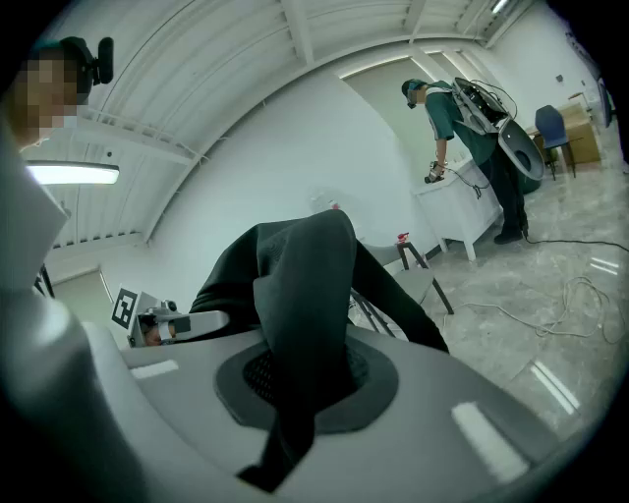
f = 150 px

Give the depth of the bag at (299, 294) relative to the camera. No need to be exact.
It's 0.08 m away.

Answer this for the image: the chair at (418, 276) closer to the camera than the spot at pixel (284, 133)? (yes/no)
Yes.

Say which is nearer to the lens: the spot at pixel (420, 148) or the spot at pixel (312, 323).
The spot at pixel (312, 323), I think.

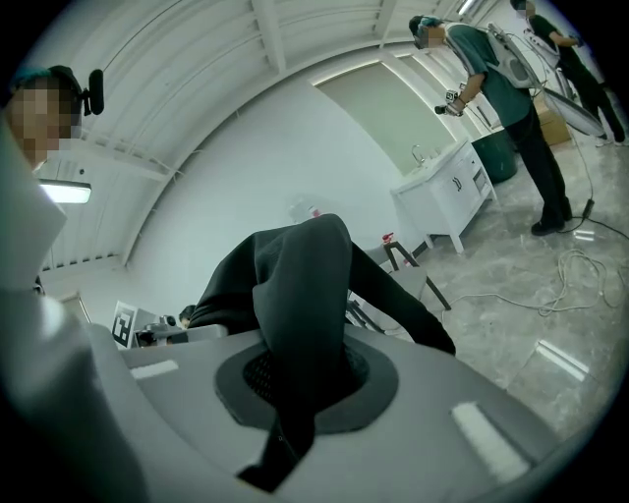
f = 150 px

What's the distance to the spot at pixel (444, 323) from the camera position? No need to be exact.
Depth: 0.85 m.

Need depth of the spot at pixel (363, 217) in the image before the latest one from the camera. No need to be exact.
I'd say 1.61 m.

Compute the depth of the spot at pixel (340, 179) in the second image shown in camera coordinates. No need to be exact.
Close to 1.56 m.

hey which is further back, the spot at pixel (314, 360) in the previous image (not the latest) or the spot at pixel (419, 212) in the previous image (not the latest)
I'd go with the spot at pixel (419, 212) in the previous image (not the latest).

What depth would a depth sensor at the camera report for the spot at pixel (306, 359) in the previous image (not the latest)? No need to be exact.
It's about 0.08 m away.

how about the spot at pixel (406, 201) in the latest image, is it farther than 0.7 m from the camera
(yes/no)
Yes.

